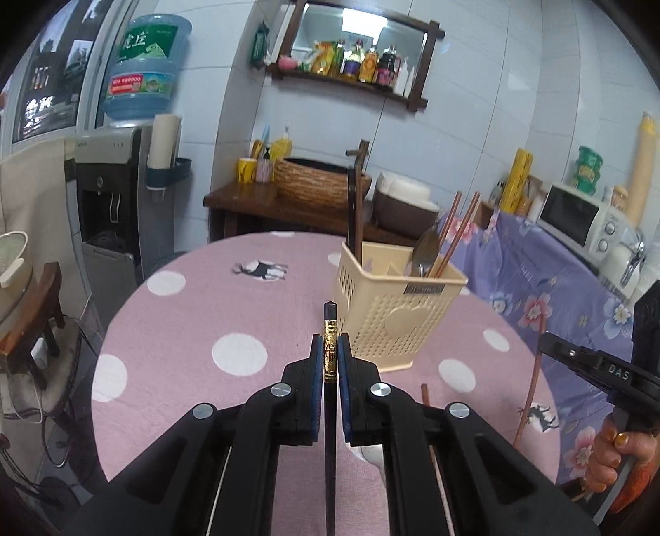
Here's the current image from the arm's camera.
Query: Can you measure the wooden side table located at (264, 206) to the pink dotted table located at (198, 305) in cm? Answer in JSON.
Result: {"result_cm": 53.3}
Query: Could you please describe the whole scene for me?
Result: A black gripper holds a dark stick over a round table with a pink, white-spotted covering, where a cream holder contains utensils. Around the table are a water dispenser, a wooden shelf with a wicker basket, and a white microwave on a floral purple cloth. A mirror with bottles on its ledge hangs on the tiled wall, and a hand holds another black device on the right.
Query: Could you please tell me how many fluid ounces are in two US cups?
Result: Two US cups equal 16 US fluid ounces.
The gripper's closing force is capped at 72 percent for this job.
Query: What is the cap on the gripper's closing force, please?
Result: 72 percent
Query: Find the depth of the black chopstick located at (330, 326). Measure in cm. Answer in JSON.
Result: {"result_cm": 12.3}
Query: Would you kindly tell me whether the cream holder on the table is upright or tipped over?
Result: It is standing upright.
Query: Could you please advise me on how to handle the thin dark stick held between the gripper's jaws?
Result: Keep a gentle, steady grip near its upper part and lower it slowly so it doesn't slip or knock anything.
